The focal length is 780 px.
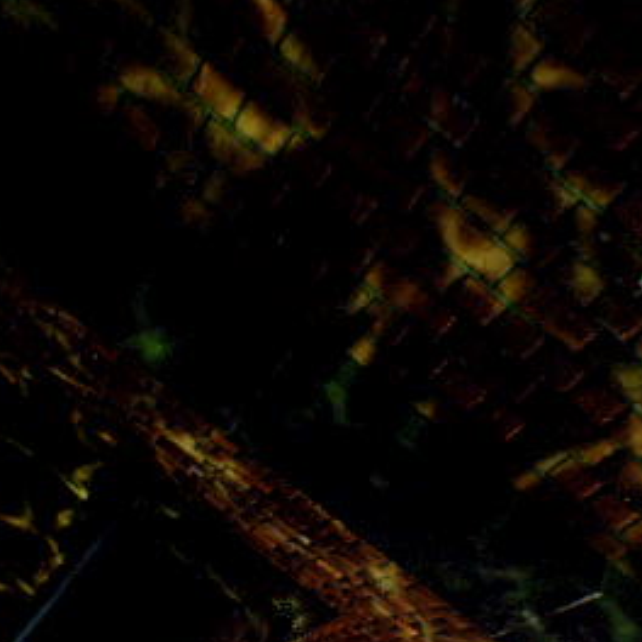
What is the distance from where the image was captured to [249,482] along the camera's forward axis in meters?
3.39

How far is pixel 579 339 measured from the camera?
7.36ft

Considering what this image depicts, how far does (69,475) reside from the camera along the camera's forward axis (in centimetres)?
449

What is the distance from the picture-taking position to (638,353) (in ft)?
7.25

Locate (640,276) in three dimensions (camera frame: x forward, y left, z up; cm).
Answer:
(212, -85, 10)

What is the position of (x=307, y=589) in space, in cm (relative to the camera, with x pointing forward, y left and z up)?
(397, 7, -144)

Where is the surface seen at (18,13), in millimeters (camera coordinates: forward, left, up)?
(2368, 872, 861)

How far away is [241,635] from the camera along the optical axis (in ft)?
13.6

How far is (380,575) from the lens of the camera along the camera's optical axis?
131 inches

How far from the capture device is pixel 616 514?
2439mm

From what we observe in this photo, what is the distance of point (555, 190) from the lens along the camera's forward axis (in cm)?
210

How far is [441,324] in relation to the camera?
236 centimetres
